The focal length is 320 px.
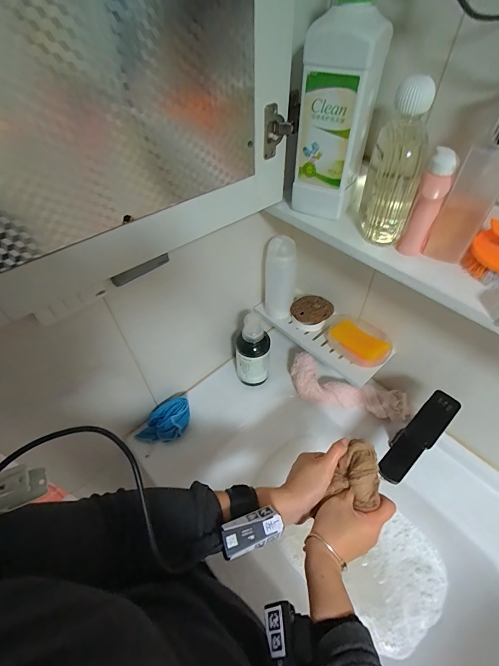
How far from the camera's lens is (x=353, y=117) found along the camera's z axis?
0.369m

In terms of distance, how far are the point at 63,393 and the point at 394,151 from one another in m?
0.539

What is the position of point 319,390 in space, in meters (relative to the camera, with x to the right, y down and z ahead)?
(0.145, 0.119, 0.676)

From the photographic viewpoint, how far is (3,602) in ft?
0.612

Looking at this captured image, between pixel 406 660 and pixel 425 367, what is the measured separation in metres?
0.480

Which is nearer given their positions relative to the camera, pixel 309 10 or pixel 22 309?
pixel 22 309

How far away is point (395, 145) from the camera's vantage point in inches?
14.47

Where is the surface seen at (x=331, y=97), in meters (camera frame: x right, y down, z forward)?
(0.092, -0.265, 0.364)

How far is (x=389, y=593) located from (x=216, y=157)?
2.458 feet

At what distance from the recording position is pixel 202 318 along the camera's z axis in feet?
2.024

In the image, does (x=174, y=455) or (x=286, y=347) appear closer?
(x=174, y=455)

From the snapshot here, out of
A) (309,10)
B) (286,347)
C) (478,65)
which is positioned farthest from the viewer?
(286,347)

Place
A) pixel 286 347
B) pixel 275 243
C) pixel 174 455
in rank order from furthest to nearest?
pixel 286 347 → pixel 174 455 → pixel 275 243

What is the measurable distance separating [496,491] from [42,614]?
0.696 metres

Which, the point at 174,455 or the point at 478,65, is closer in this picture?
the point at 478,65

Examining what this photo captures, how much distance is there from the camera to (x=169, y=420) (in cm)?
63.2

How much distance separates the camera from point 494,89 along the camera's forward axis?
330 mm

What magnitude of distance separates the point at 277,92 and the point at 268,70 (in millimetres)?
29

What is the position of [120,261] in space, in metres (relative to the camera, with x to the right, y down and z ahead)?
(-0.152, -0.084, 0.380)

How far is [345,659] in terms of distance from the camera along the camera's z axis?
0.287m

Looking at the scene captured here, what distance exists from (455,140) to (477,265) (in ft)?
0.483

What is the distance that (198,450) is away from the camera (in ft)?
2.144

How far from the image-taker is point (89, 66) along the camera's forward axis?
0.873 feet
